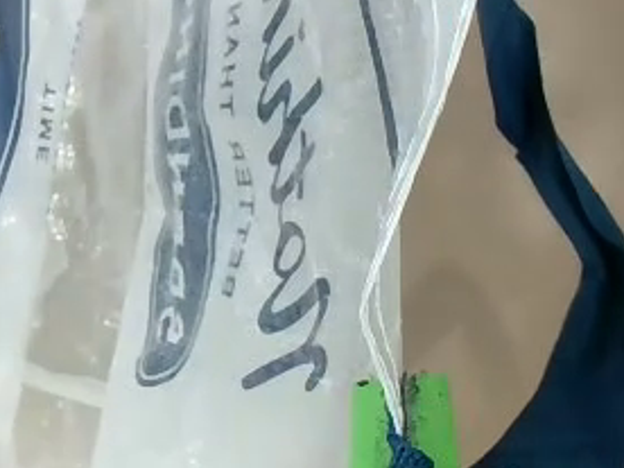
> depth of the point at (466, 202)
~33.3 cm
> How far does the camera sit from the point at (455, 326)?
~33.1 cm
> What's the range from the camera to the point at (500, 240)?
~32.8 cm
> Is the point at (428, 209) in excess of 20 cm from the lens? Return a boolean.
true
